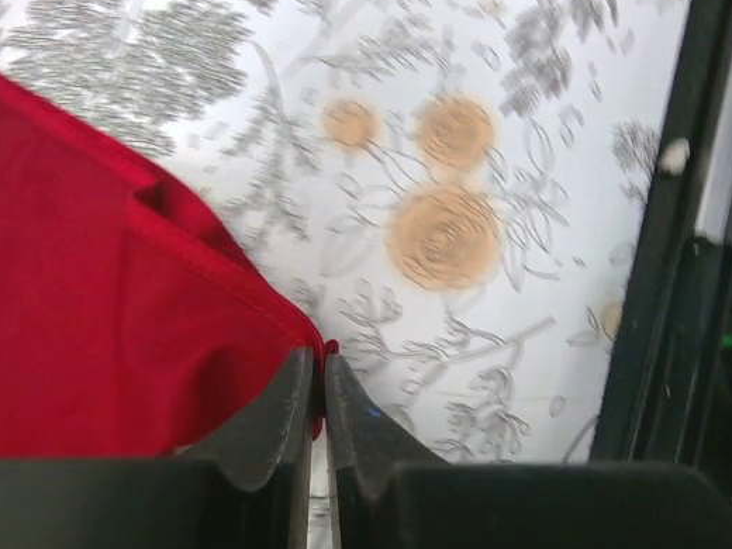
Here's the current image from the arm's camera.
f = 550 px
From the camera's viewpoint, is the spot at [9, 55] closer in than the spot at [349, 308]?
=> no
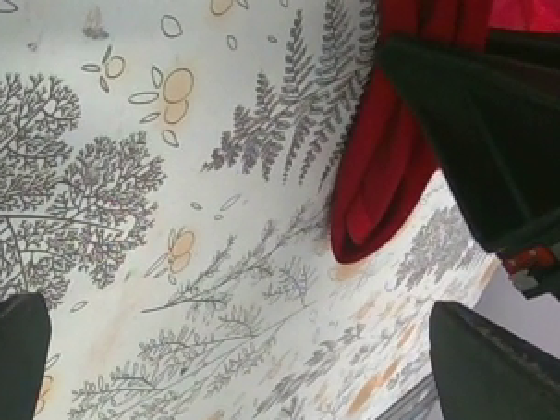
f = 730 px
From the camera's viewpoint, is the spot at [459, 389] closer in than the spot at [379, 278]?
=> yes
